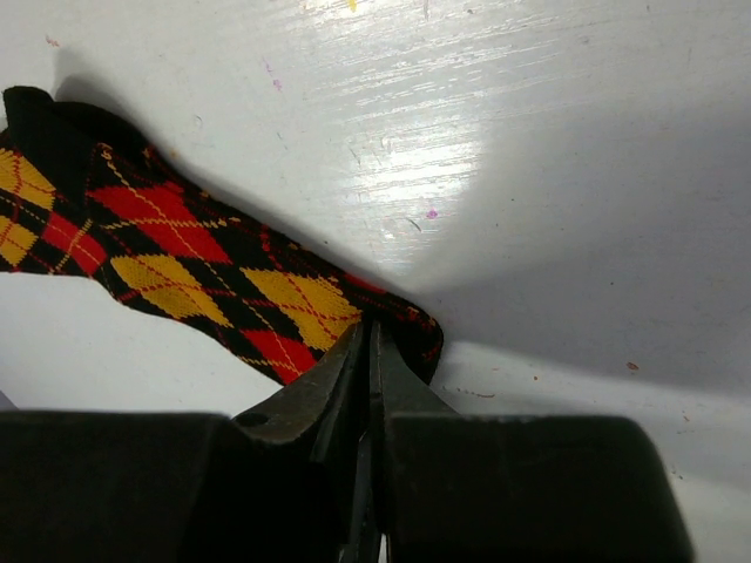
Relative to where the hand is now, is the sock located at (x=95, y=205) left or right? Left.
Along the direction of approach, how far does the sock located at (x=95, y=205) lie ahead of the tips? (Unit: cm) 4.8 centimeters.
